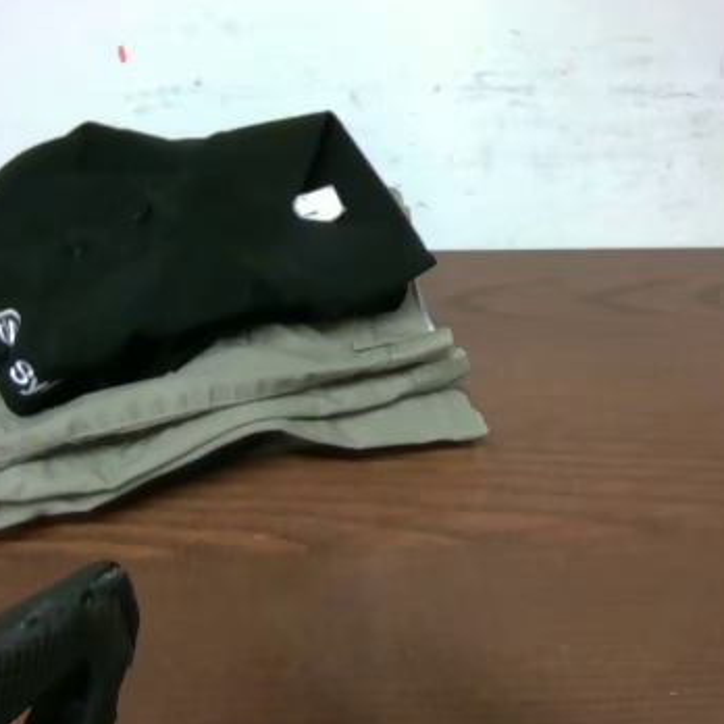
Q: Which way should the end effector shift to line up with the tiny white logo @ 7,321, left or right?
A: left
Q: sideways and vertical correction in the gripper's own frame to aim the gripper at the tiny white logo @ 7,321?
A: left by 0.209 m and down by 0.051 m
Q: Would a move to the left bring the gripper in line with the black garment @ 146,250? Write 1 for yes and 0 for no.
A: 1
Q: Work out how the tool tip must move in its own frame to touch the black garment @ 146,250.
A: left by 0.155 m, down by 0.028 m and forward by 0.252 m
